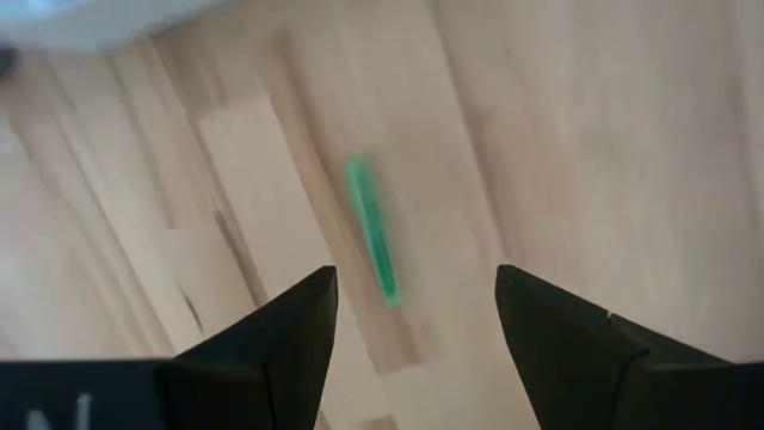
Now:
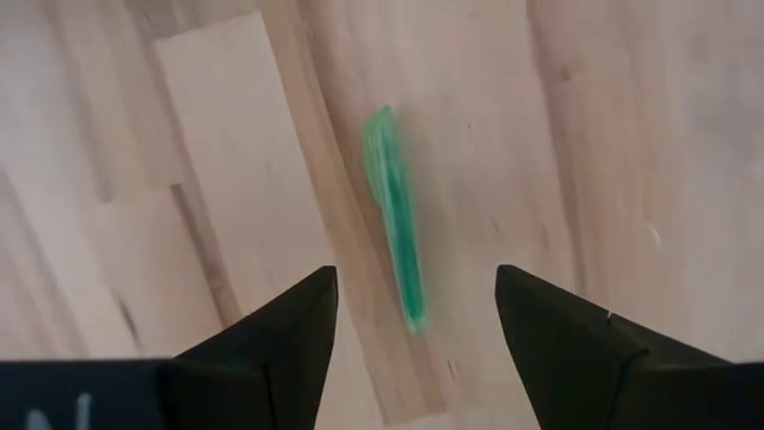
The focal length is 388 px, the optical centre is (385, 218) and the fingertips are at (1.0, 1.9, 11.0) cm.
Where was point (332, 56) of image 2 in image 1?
[318, 122]
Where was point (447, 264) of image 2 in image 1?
[410, 257]
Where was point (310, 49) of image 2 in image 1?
[304, 117]
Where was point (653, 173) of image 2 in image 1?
[557, 187]
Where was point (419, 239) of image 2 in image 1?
[389, 240]
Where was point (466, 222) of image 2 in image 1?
[421, 227]
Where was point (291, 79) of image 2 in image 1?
[292, 138]
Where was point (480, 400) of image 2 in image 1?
[446, 353]
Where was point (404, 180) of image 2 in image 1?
[374, 202]
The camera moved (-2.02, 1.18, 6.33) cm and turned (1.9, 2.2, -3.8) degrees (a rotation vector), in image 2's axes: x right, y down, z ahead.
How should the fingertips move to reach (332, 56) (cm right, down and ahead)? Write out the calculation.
Same point in image 1: (318, 122)
Lens distortion: small
Corrected for the turn = (318, 122) rotated by (-1.9, -2.2, 3.8) degrees = (309, 130)
Parallax in y = 130 - 56 = 74 px
Pixels from centre = 130 - 218 = -88 px
Depth = (focal length · move down - pixels from centre · move ahead) / parallax = (388 · 1.18 - (-88) · 6.33) / 74 = (457.84 - (-557.04)) / 74 = 1014.88 / 74 = 13.7 cm
Right of the camera = (x - centre x) · depth / focal length = (332 - 385) · 13.7 / 388 = -1.9 cm
Down from the camera = (y - centre y) · depth / focal length = (56 - 218) · 13.7 / 388 = -5.7 cm
Offset = (right, down, depth) - fingertips = (-1.9, -5.7, 13.7) - (1.0, 1.9, 11.0) = (-2.9, -7.6, 2.7) cm
Would closing now pinch that exact spot? no
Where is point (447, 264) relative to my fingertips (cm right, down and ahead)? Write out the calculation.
Same point in image 1: (410, 257)
Lens distortion: small
Corrected for the turn = (410, 257) rotated by (-1.9, -2.2, 3.8) degrees = (392, 271)
Parallax in x = 392 - 447 = -55 px
Pixels from centre = 392 - 385 = 7 px
Depth = (focal length · move right - pixels from centre · move ahead) / parallax = (388 · (-2.02) - 7 · 6.33) / (-55) = (-783.76 - 44.31) / (-55) = -828.07 / (-55) = 15.1 cm
Right of the camera = (x - centre x) · depth / focal length = (447 - 385) · 15.1 / 388 = 2.4 cm
Down from the camera = (y - centre y) · depth / focal length = (264 - 218) · 15.1 / 388 = 1.8 cm
Offset = (right, down, depth) - fingertips = (2.4, 1.8, 15.1) - (1.0, 1.9, 11.0) = (1.4, -0.1, 4.1) cm
Would closing now pinch that exact spot? no
